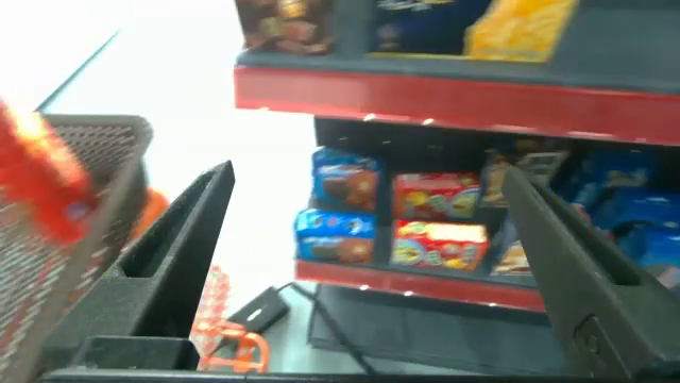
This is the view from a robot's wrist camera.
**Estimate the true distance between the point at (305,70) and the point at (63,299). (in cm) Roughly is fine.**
24 centimetres

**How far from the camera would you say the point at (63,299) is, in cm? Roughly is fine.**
25 centimetres

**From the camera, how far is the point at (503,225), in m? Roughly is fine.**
0.52 metres

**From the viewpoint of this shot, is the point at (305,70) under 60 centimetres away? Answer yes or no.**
Yes

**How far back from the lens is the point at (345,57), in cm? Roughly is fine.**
25 centimetres

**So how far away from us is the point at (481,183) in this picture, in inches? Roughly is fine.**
20 inches

